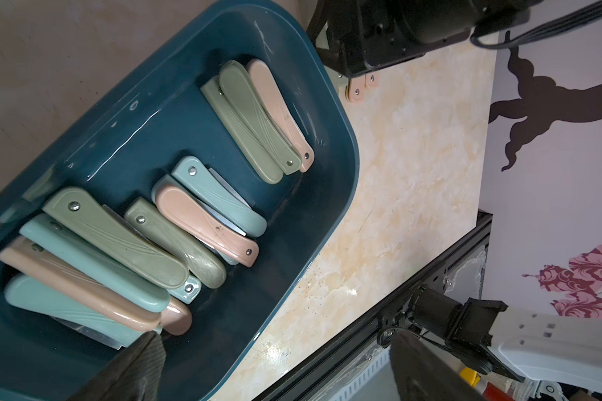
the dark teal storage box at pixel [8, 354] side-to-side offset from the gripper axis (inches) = left: 5.3
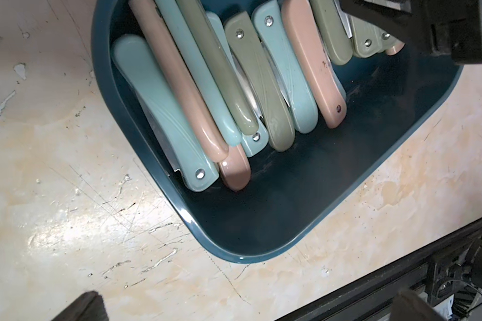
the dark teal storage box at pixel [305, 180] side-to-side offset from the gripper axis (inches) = right: 1.7
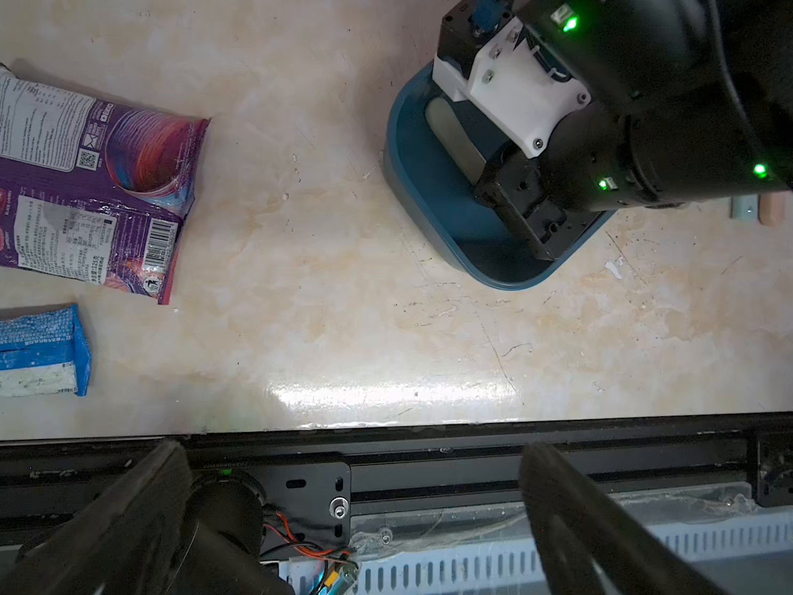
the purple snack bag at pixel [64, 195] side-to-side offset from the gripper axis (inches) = left: 7.6
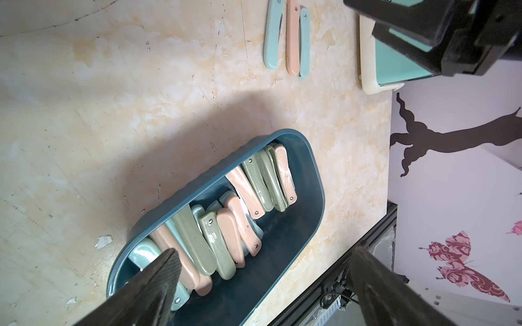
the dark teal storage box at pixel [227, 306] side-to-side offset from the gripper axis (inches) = left: 1.7
